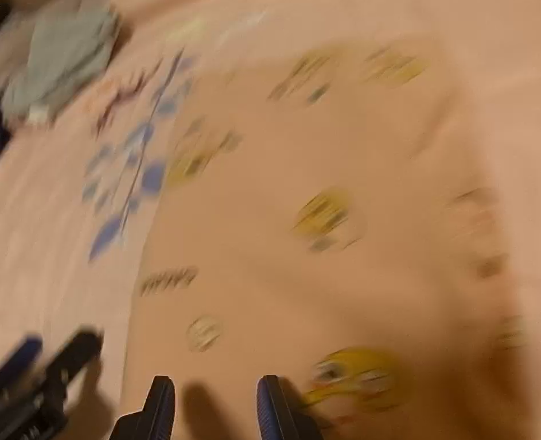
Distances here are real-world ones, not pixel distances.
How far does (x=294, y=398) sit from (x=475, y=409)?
66mm

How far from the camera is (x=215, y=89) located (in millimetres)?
277

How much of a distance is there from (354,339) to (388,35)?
0.757 ft

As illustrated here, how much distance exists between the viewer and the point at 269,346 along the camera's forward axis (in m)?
0.131

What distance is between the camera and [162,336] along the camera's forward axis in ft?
0.504

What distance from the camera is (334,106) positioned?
203 millimetres

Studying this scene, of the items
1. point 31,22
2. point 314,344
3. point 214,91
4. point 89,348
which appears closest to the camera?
point 314,344

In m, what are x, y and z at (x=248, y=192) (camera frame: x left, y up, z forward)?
(0.011, 0.014, 0.186)

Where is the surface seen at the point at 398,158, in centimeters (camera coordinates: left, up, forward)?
(-6.1, 3.1, 16.2)

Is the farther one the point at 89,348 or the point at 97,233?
the point at 97,233

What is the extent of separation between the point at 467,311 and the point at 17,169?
1.961ft

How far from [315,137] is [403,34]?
135mm

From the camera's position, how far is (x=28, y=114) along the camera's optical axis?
20.58 inches

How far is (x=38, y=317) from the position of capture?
21.6 centimetres

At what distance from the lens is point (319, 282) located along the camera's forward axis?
0.138 meters

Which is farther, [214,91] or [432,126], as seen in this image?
[214,91]

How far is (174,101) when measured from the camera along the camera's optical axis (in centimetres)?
30.8

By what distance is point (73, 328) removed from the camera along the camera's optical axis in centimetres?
19.1

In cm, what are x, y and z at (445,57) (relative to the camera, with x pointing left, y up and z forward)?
(-12.0, 11.5, 20.3)

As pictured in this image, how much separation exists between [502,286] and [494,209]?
0.122 ft

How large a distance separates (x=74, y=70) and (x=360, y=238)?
595 mm

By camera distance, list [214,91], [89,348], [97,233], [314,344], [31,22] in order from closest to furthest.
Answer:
[314,344] → [89,348] → [97,233] → [214,91] → [31,22]

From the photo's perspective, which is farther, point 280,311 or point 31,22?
point 31,22
